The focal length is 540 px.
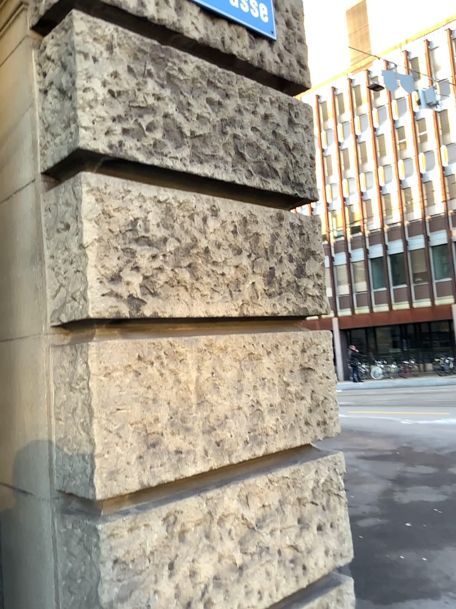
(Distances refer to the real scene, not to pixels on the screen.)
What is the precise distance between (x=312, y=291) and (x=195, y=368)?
701mm

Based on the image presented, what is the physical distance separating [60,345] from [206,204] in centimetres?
70

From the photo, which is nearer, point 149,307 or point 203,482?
point 149,307

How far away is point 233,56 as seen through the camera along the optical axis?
2110mm

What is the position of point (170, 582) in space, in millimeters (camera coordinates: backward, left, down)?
(-1641, 174, 837)

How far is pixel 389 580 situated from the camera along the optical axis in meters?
3.81

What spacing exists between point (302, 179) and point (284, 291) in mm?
516

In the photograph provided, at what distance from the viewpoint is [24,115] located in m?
1.84

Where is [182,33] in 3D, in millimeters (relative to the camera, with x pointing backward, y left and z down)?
(-1942, 163, -982)

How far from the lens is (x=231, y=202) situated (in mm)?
2019

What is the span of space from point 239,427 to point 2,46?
1666 millimetres

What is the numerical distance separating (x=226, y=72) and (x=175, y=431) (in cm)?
136

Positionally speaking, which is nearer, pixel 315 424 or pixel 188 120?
pixel 188 120

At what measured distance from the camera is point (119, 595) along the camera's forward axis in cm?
151

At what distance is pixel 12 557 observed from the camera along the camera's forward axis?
6.19 feet

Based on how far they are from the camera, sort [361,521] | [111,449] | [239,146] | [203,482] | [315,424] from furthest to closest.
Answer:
[361,521] → [315,424] → [239,146] → [203,482] → [111,449]

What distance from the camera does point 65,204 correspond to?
1.66 metres

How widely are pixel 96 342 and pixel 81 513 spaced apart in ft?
1.66

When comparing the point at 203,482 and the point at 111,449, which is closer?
the point at 111,449

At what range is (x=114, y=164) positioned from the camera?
1.75 metres

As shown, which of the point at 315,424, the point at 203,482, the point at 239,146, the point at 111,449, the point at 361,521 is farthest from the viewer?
the point at 361,521

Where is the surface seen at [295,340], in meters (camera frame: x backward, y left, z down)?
(-2.16, -0.27, 0.14)

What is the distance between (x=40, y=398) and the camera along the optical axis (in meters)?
1.75
